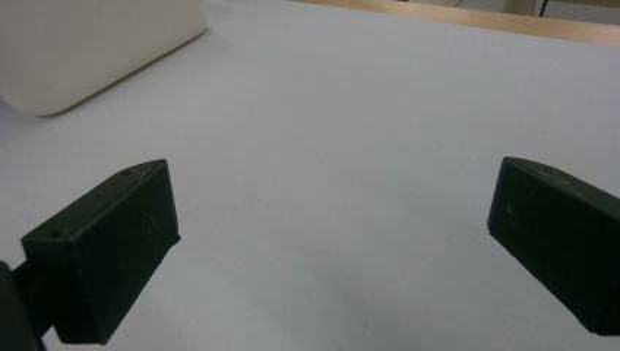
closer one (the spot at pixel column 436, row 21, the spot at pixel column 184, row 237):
the spot at pixel column 184, row 237
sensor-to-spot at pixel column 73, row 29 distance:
29.8 centimeters
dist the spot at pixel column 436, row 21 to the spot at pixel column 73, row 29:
40.7 centimeters
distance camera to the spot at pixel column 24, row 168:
27.0 centimeters
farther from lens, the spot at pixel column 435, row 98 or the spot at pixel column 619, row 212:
the spot at pixel column 435, row 98
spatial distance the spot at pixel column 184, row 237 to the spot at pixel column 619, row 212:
19.8 centimeters
